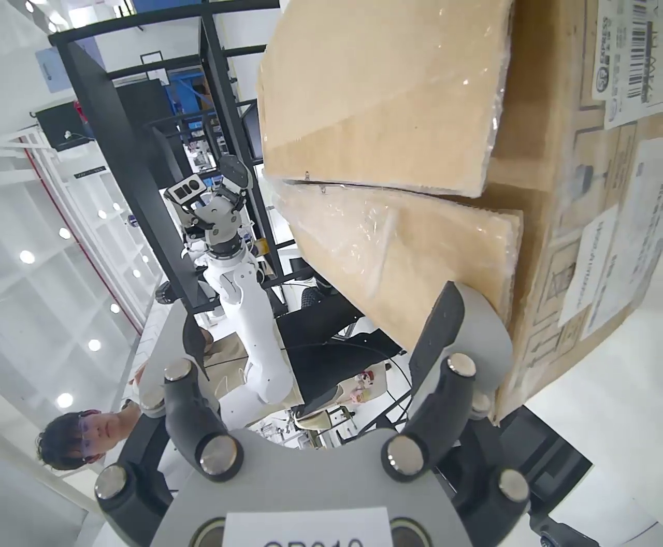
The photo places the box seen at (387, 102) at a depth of 9.5 cm.
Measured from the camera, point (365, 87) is 10.3 cm away.
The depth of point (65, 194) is 389.0 cm.
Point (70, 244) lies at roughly 414.5 cm from the camera.
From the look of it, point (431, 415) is 6.4 cm from the camera.
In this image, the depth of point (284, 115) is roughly 21.5 cm.
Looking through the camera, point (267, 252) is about 90.4 cm away.
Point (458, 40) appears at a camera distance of 6.4 cm.
